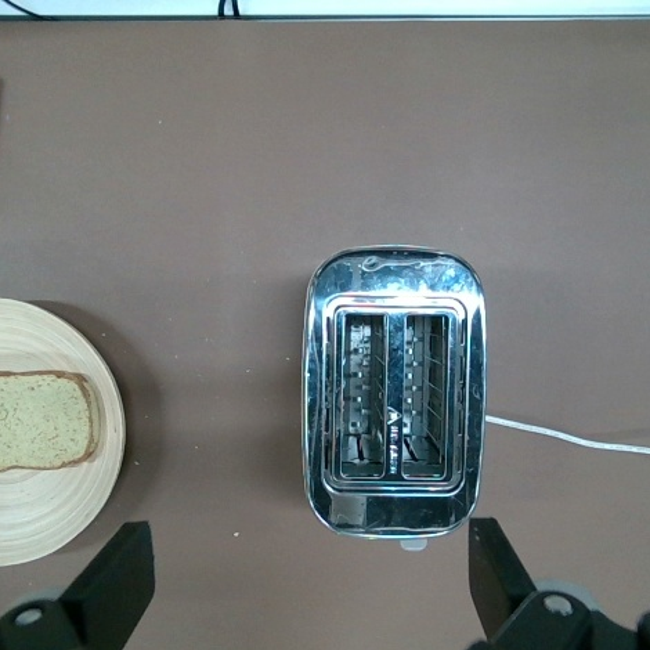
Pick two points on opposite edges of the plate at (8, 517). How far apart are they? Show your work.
Physical size ≈ 30.1 cm
Edges: (12, 300), (12, 563)
Apparent size = 563 - 300 = 263 px
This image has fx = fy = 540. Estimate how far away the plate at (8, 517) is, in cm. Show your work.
Depth = focal length · physical size / apparent size = 540 · 30.1 / 263 = 61.8 cm
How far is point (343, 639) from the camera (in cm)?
64.4
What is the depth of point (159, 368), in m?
0.632
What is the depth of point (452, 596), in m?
0.642
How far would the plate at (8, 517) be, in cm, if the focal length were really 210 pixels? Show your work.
Depth = focal length · physical size / apparent size = 210 · 30.1 / 263 = 24.0 cm
